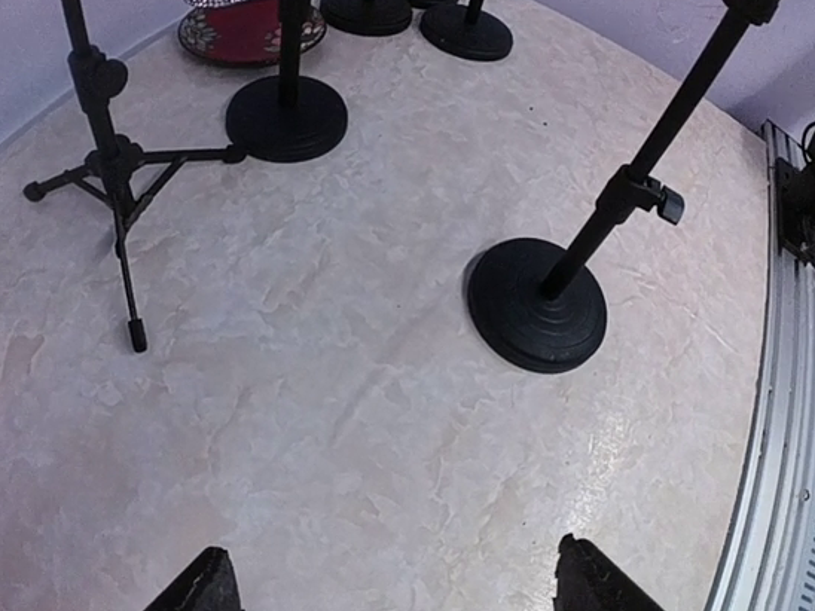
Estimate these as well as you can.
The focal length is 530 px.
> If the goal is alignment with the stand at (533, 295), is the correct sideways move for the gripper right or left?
right
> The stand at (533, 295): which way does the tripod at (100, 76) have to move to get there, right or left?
right
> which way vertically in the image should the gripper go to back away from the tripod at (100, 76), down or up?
down
